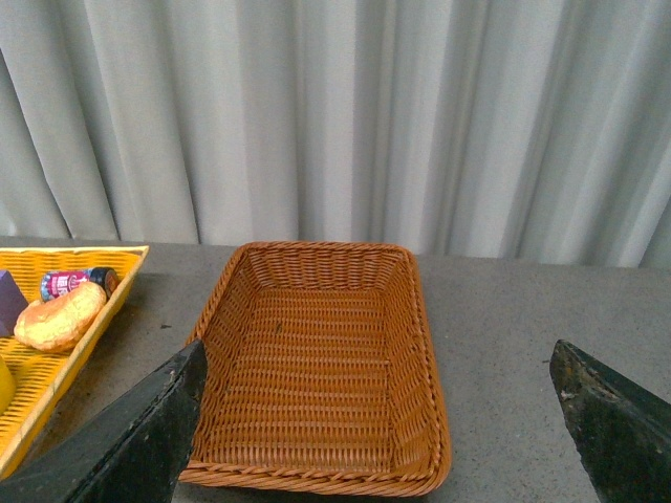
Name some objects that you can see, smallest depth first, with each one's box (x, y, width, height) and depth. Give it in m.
1. yellow object: [0, 356, 16, 59]; 0.426 m
2. brown wicker basket: [180, 242, 271, 254]; 0.444 m
3. yellow plastic crate: [0, 246, 149, 233]; 0.451 m
4. bread roll: [15, 282, 91, 70]; 0.460 m
5. purple box: [0, 269, 28, 67]; 0.517 m

